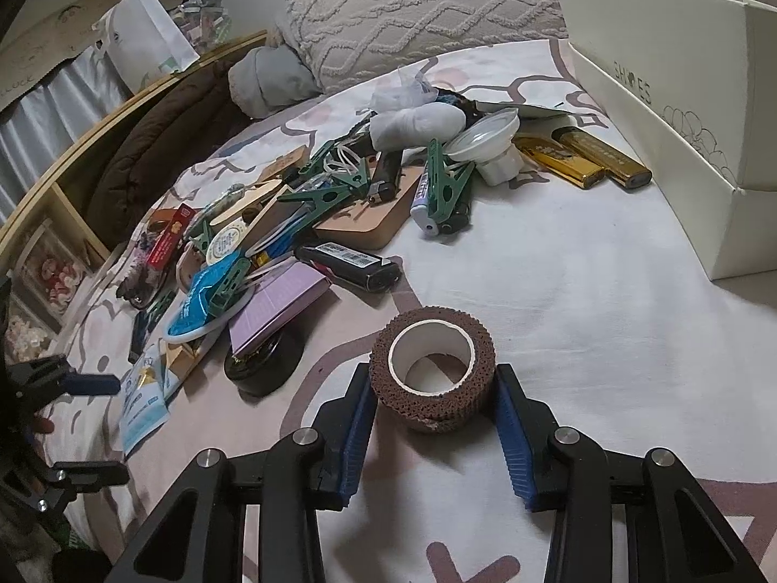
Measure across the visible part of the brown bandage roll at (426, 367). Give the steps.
True size ≈ 4.2 cm
Opposite edges: (370, 355), (492, 381)
Apparent size = √((492 - 370)² + (381 - 355)²) = 125 px
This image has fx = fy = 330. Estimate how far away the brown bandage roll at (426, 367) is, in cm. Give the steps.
Depth = focal length × true size / apparent size = 330 × 4.2 / 125 = 11.1 cm
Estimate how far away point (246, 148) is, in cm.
50.7
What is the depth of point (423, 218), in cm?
18.4
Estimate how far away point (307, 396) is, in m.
0.140
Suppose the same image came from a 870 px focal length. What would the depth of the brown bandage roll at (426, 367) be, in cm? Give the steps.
Depth = focal length × true size / apparent size = 870 × 4.2 / 125 = 29.2 cm
